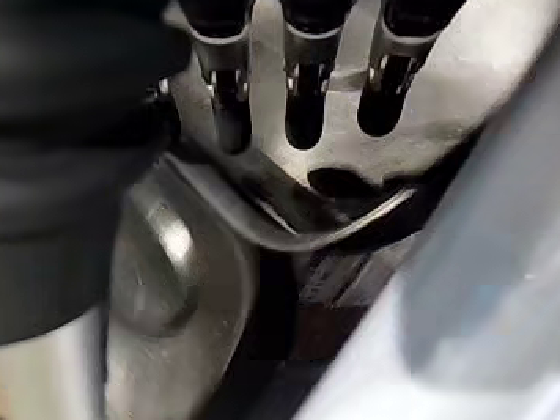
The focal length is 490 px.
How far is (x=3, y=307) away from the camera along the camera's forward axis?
6.1 cm

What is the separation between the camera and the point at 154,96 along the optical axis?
0.067 m

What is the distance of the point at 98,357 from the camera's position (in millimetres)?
76

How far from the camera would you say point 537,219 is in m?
0.096

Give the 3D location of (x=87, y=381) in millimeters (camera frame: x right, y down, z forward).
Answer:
(-29, 26, 75)

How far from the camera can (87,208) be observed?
0.059 meters

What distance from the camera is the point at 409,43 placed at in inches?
4.56

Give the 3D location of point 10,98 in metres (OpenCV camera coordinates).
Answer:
(-0.025, -0.010, 0.047)

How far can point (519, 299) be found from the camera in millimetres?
103

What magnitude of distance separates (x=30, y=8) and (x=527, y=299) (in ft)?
0.315

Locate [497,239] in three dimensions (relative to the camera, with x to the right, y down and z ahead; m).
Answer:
(0.046, 0.006, 0.105)

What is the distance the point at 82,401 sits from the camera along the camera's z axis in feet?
0.250

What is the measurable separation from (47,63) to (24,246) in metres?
0.021

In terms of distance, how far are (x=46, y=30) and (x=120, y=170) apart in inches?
0.70

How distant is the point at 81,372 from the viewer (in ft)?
0.239
